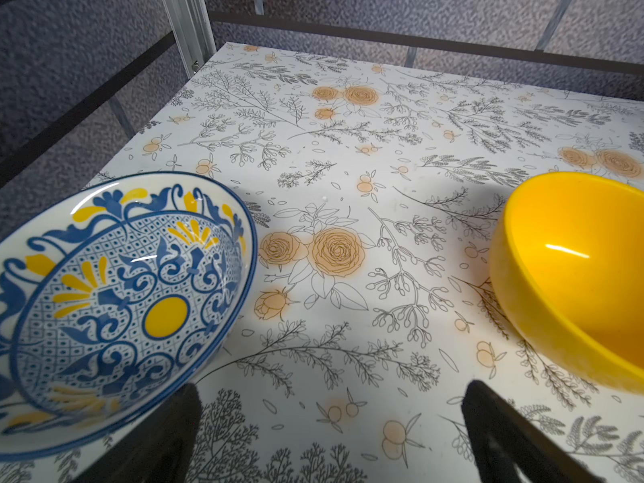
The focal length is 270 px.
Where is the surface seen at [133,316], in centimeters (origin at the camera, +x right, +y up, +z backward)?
(-10.6, -4.0, -15.6)

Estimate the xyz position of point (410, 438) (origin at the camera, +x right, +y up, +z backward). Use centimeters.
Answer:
(4.4, -9.1, -13.3)

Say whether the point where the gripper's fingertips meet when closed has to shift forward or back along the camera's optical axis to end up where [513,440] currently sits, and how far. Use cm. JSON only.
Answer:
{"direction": "back", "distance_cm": 3.0}

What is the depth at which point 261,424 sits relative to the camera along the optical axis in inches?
5.35

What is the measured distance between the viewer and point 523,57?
1.101 ft

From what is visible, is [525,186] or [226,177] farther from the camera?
[226,177]

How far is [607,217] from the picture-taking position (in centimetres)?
15.7

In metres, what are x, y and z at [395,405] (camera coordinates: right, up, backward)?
(0.038, -0.080, -0.141)

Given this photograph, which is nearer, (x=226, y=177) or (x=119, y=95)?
(x=226, y=177)

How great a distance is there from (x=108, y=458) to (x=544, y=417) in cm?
18.6

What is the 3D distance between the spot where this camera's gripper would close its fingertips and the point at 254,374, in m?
0.07

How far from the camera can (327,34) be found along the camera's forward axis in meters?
0.36

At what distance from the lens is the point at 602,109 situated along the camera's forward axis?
0.31m

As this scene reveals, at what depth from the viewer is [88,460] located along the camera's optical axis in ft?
0.42

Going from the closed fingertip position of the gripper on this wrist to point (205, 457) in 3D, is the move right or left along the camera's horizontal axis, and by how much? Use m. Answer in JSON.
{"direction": "left", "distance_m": 0.057}

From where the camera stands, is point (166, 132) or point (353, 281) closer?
point (353, 281)

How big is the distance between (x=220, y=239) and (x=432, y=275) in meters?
0.14

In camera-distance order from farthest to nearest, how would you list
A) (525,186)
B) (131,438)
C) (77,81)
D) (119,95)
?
1. (119,95)
2. (77,81)
3. (525,186)
4. (131,438)

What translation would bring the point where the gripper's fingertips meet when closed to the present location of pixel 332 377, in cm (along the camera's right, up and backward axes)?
(0.3, -1.9, -5.2)

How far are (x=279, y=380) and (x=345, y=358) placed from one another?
0.04m

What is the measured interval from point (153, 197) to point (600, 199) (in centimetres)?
26.1

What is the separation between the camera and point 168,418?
8.3cm

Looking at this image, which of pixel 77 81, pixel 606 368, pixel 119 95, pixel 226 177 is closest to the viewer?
pixel 606 368

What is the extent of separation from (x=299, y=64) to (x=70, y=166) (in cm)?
27.0

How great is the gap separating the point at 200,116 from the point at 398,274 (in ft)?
0.80

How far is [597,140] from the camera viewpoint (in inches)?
10.80

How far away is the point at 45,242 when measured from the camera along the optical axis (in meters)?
0.14
